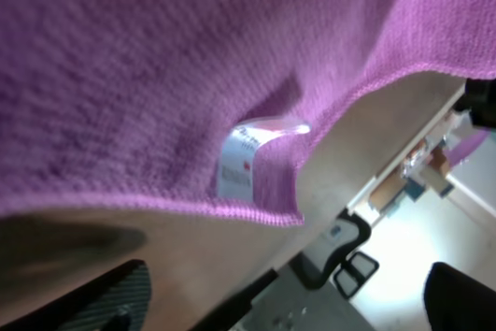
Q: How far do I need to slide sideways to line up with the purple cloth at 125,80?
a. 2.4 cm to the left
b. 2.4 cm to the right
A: a
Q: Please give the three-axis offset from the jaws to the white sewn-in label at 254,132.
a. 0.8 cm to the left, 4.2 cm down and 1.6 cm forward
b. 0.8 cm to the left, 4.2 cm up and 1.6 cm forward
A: b
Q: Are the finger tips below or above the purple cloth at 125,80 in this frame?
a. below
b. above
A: a
